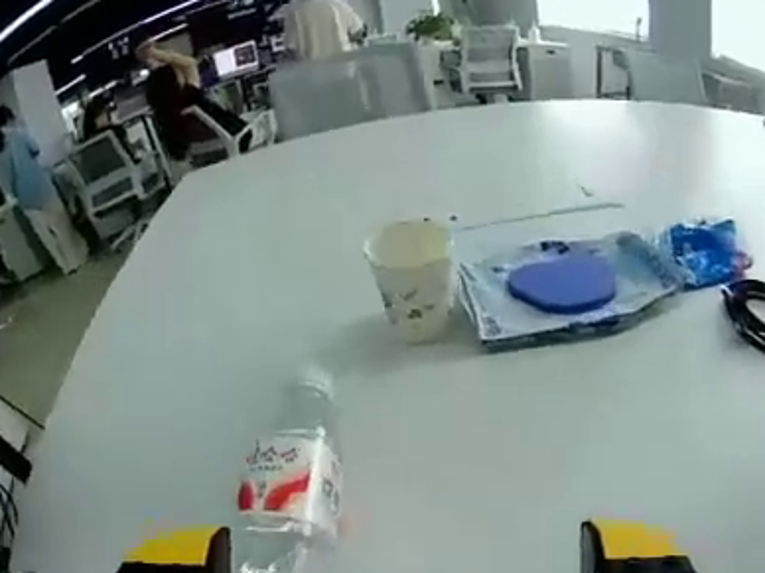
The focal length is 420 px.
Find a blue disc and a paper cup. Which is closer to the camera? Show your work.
Blue disc: pixel (574, 282), depth ≈ 35.7 cm
Paper cup: pixel (413, 282), depth ≈ 29.3 cm
Comparison: 29.3 < 35.7
Closer to the camera: paper cup
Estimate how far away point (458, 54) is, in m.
2.66
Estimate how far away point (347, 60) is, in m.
0.96
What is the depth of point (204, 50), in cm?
234.4
